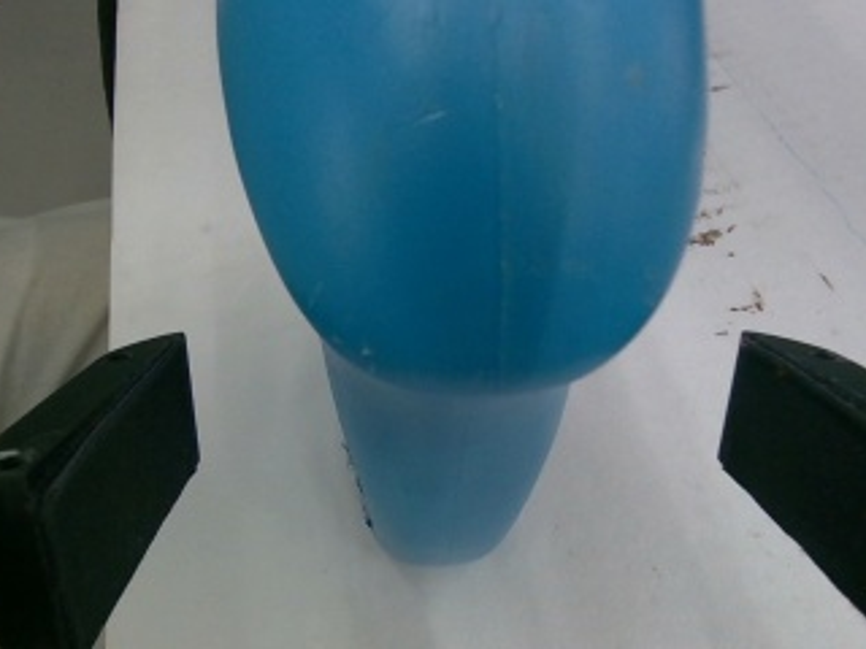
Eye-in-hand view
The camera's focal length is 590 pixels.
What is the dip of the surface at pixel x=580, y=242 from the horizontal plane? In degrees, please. 50°.
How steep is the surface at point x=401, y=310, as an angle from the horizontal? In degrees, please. 54°.
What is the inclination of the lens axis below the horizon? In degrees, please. 61°.
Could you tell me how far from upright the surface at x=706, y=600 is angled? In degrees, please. 90°.
